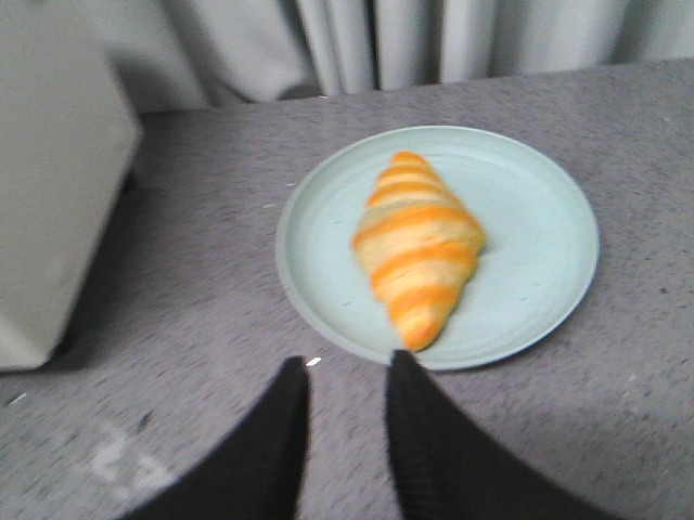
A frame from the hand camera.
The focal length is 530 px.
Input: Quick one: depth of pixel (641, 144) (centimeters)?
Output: 41.0 centimeters.
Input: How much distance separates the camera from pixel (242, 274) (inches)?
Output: Close to 14.6 inches.
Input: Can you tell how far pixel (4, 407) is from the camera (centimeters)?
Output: Looks like 32.3 centimeters.
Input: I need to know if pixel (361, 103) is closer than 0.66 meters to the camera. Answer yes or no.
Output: yes
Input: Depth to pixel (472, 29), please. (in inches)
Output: Somewhere near 18.1 inches.
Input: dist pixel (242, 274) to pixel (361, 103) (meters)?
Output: I get 0.205 meters.
